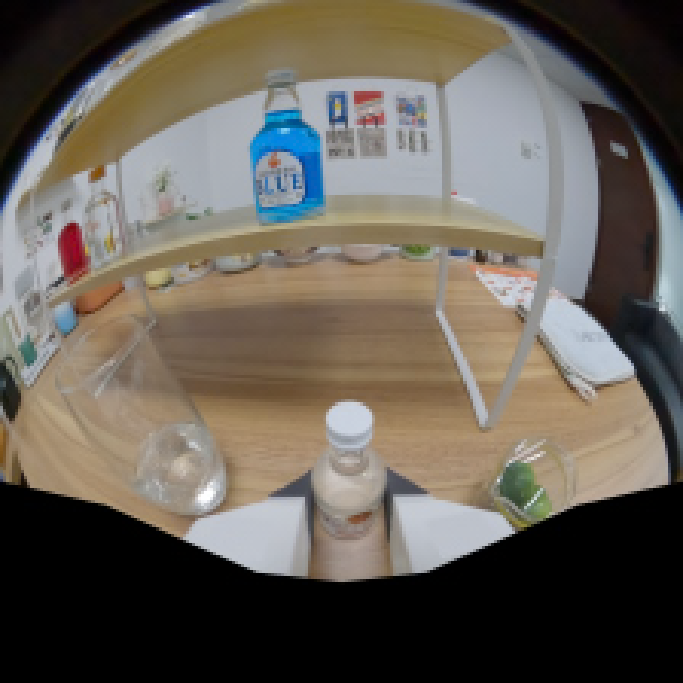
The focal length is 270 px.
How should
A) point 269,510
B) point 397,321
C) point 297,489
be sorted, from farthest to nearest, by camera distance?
point 397,321
point 297,489
point 269,510

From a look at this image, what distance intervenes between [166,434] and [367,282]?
1.331ft

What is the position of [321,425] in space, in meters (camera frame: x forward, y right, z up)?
(0.216, -0.017, -0.069)

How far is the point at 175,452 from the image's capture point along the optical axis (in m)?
0.11

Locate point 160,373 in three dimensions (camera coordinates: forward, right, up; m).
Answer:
(0.105, -0.087, -0.014)

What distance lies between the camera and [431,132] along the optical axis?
4.338 feet

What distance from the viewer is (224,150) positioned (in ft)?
4.79

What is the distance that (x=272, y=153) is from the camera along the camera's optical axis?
0.10 m

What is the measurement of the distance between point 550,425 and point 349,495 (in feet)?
0.70

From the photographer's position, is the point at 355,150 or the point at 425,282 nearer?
the point at 425,282

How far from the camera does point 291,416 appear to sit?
225mm

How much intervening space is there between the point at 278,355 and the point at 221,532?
0.797ft

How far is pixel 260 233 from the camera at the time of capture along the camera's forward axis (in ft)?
0.38

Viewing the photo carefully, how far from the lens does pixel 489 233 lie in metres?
0.11

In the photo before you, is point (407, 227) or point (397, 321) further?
point (397, 321)

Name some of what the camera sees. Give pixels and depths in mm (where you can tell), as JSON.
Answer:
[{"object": "tall clear glass", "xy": [153, 419]}, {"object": "wooden shelf", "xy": [336, 230], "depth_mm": 113}, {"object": "small clear bottle", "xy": [349, 486]}]

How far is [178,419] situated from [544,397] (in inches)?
12.13

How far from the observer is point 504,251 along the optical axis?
11.1cm
